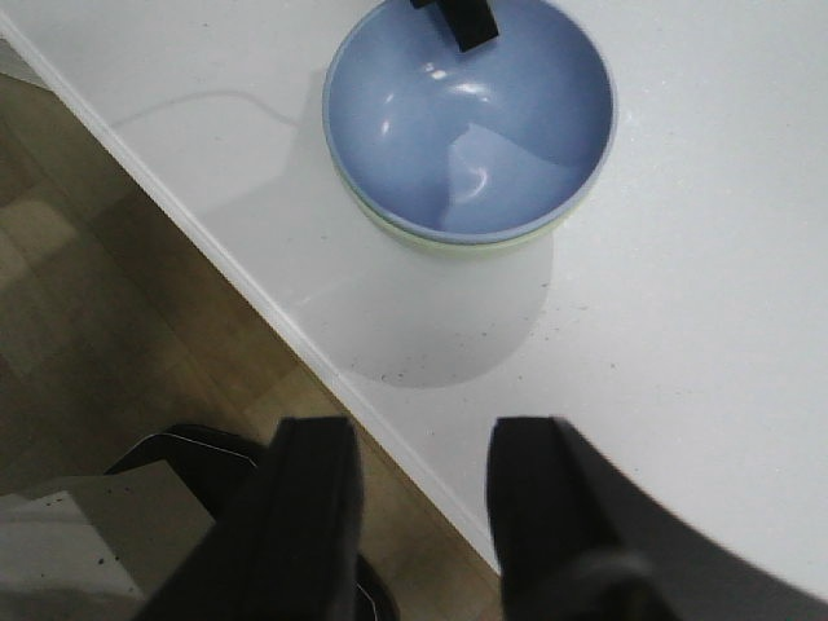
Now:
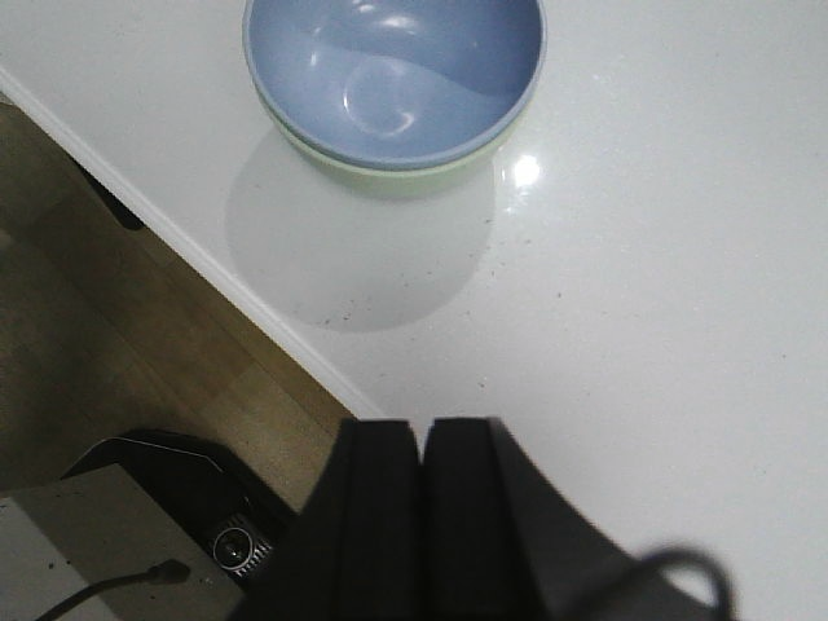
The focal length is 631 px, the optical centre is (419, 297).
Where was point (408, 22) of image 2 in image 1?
[478, 89]
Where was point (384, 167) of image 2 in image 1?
[450, 241]
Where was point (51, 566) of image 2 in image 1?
[100, 561]
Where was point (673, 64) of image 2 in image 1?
[740, 135]
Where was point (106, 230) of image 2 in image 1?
[165, 229]
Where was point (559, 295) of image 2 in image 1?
[612, 366]
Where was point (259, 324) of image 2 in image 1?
[319, 374]
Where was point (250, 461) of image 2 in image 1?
hidden
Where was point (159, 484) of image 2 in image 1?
[202, 481]
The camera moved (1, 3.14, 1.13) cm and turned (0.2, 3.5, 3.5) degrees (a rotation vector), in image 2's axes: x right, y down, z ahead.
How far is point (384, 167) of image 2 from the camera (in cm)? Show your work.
Same point in image 1: (450, 241)
Lens distortion: small
Without the rotation = (450, 241) rotated by (-0.2, -3.5, -3.5) degrees = (408, 243)
Parallax in y = 243 - 167 = 76 px
Pixels from centre = 243 - 297 = -54 px
Depth = (focal length × move down - pixels from centre × move ahead) / parallax = (631 × 3.14 - (-54) × 1.13) / 76 = (1981.34 - (-61.02)) / 76 = 2042.36 / 76 = 26.9 cm
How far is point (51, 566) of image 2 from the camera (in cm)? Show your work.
Same point in image 1: (100, 561)
Lens distortion: small
Without the rotation = (100, 561) rotated by (-0.2, -3.5, -3.5) degrees = (67, 593)
Parallax in y = 593 - 566 = 27 px
Pixels from centre = 593 - 297 = 296 px
Depth = (focal length × move down - pixels from centre × move ahead) / parallax = (631 × 3.14 - 296 × 1.13) / 27 = (1981.34 - 334.48) / 27 = 1646.86 / 27 = 61.0 cm
